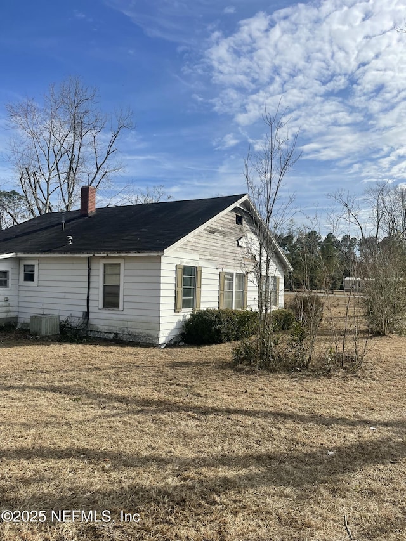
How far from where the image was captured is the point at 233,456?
395 cm

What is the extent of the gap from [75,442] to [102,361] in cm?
432

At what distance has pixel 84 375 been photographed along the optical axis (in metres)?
7.12

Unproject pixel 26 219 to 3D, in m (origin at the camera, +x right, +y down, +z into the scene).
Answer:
(-16.14, -4.70, 34.91)

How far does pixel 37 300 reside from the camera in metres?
12.9

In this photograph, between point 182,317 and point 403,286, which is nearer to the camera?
point 182,317

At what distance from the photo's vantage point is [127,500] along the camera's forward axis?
10.1 feet

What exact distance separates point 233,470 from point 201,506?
67cm

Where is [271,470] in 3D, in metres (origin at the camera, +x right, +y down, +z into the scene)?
(0.66, 1.92, 3.66)

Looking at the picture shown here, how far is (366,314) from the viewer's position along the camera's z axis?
559 inches

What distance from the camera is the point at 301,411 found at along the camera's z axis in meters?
5.43

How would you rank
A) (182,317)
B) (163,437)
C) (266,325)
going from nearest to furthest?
(163,437)
(266,325)
(182,317)

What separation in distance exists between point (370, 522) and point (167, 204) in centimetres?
1301

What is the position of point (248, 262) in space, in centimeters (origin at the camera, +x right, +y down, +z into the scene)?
(177, -29, 1469)

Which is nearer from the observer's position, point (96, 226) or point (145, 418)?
point (145, 418)

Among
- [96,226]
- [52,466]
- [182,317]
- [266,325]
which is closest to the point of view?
[52,466]

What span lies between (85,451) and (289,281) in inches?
227

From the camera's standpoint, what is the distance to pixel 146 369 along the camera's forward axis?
25.5 ft

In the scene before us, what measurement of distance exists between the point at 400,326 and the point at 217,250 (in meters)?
7.33

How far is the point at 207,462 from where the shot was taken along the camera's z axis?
3.78m

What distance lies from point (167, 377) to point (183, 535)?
448 cm

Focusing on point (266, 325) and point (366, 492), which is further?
point (266, 325)

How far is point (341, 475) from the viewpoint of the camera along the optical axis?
362cm
